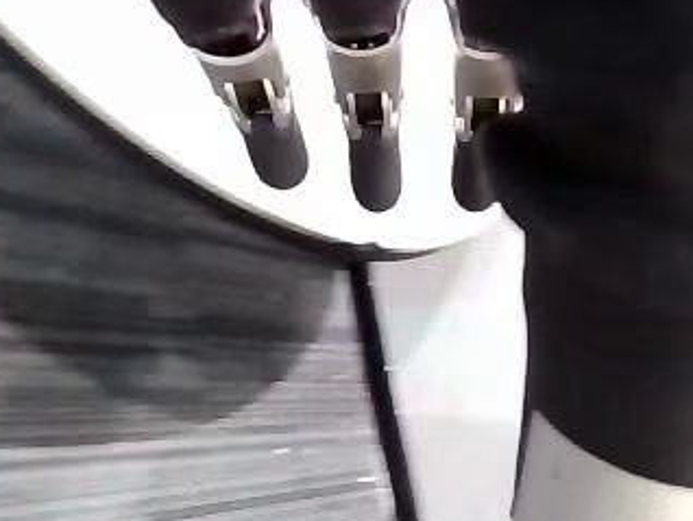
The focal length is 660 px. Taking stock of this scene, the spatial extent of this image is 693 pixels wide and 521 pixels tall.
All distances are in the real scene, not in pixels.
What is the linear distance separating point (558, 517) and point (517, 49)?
2.32 inches

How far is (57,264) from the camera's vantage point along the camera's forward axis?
7.88 inches

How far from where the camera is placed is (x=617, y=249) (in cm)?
6.0

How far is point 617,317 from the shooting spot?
0.210 feet

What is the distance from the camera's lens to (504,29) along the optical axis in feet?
0.22

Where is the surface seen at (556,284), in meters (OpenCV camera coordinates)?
(0.024, 0.003, 0.072)

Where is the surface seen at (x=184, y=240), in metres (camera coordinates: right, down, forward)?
(-0.051, -0.005, 0.226)

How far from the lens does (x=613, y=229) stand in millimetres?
60

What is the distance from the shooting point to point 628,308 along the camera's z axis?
62 millimetres

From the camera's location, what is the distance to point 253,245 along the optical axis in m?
0.24

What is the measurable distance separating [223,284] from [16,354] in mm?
65

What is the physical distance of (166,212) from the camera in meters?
0.23

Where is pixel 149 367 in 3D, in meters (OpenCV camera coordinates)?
(-0.058, 0.033, 0.205)

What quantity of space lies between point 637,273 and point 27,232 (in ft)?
0.59

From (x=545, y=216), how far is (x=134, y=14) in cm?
17.5

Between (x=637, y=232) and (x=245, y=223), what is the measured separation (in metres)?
0.20

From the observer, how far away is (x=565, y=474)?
0.08 meters

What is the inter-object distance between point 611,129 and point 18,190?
0.598 feet
